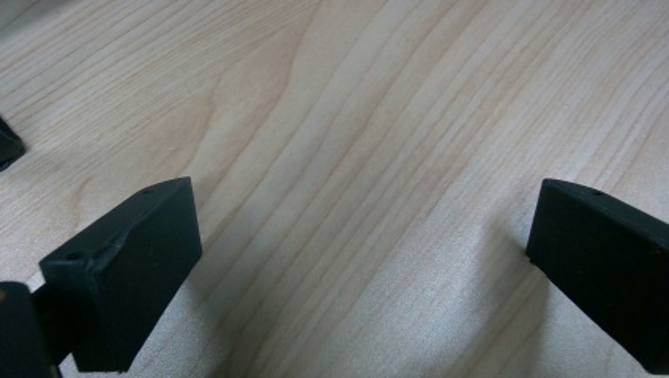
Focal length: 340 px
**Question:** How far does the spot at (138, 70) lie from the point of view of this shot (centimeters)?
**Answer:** 16.8 centimeters

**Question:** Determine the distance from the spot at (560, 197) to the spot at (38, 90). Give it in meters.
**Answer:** 0.221 meters

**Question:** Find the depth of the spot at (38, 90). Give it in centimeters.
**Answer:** 16.4 centimeters

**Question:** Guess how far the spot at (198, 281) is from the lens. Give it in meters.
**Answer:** 0.126 meters

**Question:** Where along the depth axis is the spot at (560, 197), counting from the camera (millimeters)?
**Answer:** 87 millimeters

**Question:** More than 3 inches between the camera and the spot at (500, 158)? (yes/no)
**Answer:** yes

